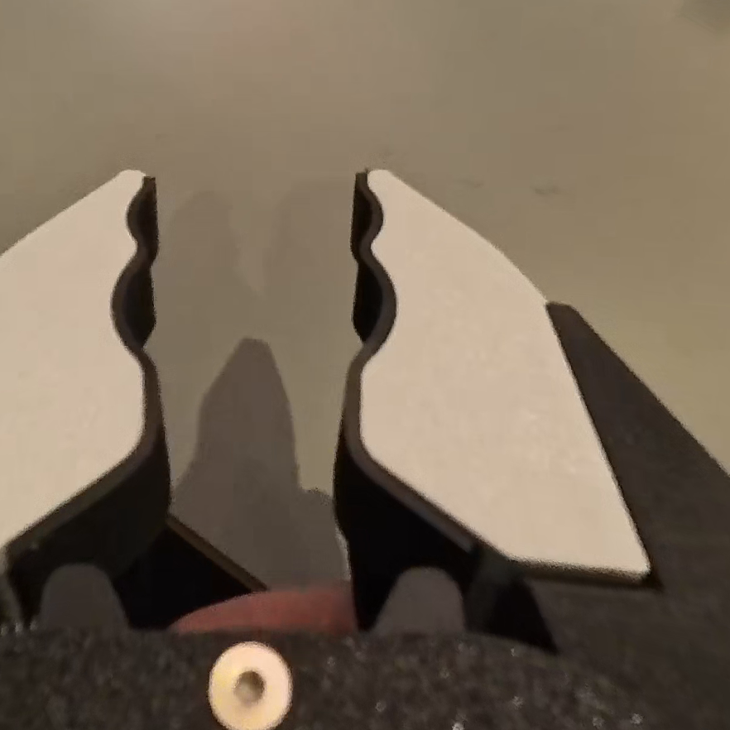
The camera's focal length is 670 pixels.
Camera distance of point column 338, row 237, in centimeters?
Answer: roughly 20.0 cm
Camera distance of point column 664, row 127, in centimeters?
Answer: roughly 23.8 cm
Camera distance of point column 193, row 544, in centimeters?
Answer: roughly 16.6 cm
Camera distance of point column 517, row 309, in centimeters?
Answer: roughly 9.6 cm
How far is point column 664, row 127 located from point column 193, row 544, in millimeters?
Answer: roughly 204 mm
